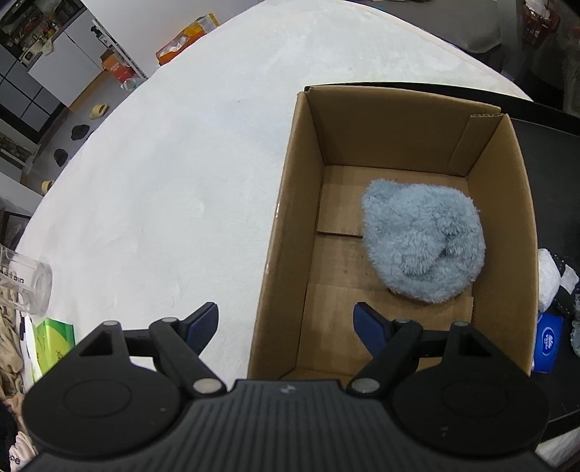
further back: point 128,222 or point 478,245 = Point 128,222
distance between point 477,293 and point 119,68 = 81.7 in
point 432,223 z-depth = 5.3 in
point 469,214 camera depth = 5.0 in
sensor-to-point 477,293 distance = 6.3 in
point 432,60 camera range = 9.8 in
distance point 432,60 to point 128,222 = 17.6 in
